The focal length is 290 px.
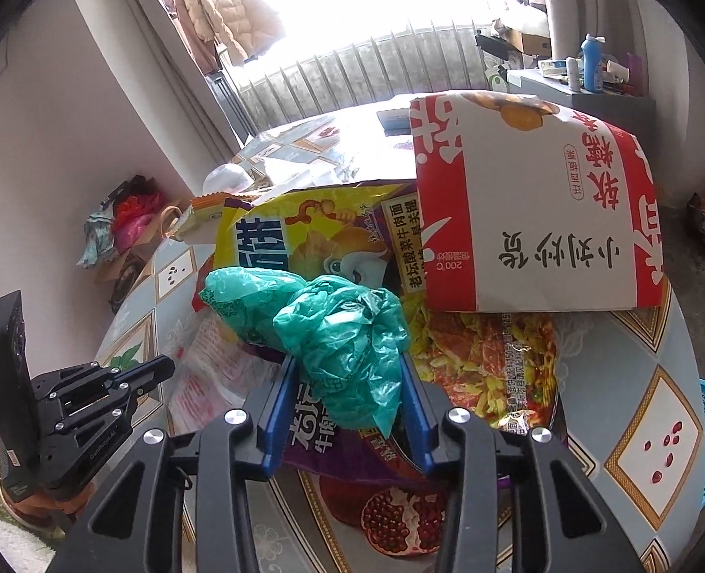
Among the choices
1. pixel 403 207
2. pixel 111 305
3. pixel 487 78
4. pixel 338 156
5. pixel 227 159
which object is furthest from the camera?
pixel 487 78

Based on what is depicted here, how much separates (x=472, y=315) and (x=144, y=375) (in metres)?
0.218

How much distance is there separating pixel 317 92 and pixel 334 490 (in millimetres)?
2428

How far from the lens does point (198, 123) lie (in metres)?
1.029

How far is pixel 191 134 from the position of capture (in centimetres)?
102.8

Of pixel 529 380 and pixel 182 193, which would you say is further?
pixel 182 193

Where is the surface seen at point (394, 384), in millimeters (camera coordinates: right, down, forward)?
(15, 34, 97)

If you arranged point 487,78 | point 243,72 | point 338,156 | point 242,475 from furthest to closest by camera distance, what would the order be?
point 243,72, point 487,78, point 338,156, point 242,475

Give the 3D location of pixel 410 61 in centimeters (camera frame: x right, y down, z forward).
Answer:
(43.0, -162.5, 156.9)

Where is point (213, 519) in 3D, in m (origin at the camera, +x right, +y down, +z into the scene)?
(-0.028, 0.047, 0.038)

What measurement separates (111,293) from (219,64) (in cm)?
144.1

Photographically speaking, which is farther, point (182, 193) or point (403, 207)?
point (182, 193)

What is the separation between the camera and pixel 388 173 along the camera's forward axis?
11.08 inches

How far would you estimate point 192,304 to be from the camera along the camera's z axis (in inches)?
9.54

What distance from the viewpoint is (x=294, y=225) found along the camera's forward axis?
0.167 m

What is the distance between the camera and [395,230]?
15.9cm

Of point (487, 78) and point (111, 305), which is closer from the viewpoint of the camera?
point (111, 305)

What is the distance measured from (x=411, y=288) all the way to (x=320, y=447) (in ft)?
0.315

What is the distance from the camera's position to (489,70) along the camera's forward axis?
140.6 cm

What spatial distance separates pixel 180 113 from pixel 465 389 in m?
1.430

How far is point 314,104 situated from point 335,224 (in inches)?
91.71

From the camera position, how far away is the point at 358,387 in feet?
0.321

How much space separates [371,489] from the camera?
0.352ft
